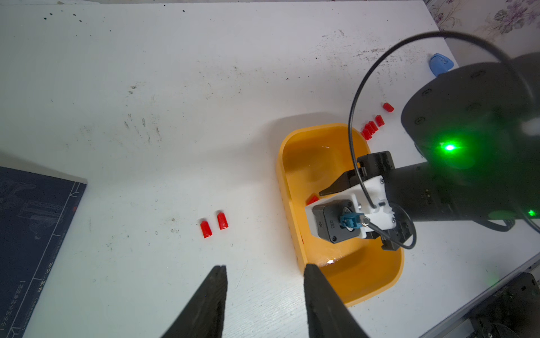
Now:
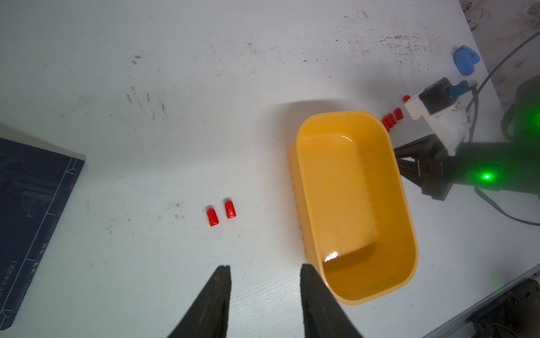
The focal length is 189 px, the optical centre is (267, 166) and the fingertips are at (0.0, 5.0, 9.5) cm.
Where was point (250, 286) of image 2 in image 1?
[245, 293]
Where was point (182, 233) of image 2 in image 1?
[177, 246]
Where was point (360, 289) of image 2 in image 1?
[352, 291]
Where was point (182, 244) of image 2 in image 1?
[177, 257]
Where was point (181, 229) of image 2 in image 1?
[177, 242]
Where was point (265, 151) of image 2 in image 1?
[253, 164]
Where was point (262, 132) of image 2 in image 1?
[250, 147]
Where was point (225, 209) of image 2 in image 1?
[217, 221]
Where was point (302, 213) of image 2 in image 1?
[291, 222]
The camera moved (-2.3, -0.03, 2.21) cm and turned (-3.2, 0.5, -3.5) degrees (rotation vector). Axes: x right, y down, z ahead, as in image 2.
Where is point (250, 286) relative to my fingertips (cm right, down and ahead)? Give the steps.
Same point in image 1: (245, 293)
Lens distortion: small
Corrected for the turn = (245, 293) rotated by (3.2, -0.5, 3.5) degrees = (237, 277)
Shift in x = 237 - 250 = -13 px
Pixels from centre = 237 - 267 = -30 px
Depth = (focal length * move right - pixels from centre * move ahead) / shift = (189 * (-2.3) - (-30) * 2.21) / (-13) = (-434.7 - (-66.3)) / (-13) = -368.4 / (-13) = 28.3 cm
Right of the camera: about -2.4 cm
Down from the camera: about 16.7 cm
Offset = (right, down, depth) - fingertips = (-2.4, 16.7, 28.3) - (0.0, 5.0, 9.5) = (-2.4, 11.7, 18.8) cm
Would closing now pinch that exact spot? no
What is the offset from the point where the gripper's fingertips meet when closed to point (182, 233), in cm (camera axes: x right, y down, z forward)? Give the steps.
Same point in image 1: (177, 246)
Lens distortion: small
Corrected for the turn = (177, 246) rotated by (3.2, -0.5, 3.5) degrees = (173, 229)
Shift in x = 173 - 182 = -9 px, too small to triangulate
Depth: about 26.7 cm
Right of the camera: about -12.0 cm
Down from the camera: about 8.9 cm
Offset = (right, down, depth) - fingertips = (-12.0, 8.9, 26.7) - (0.0, 5.0, 9.5) = (-12.0, 3.9, 17.2) cm
Would closing now pinch that exact spot? no
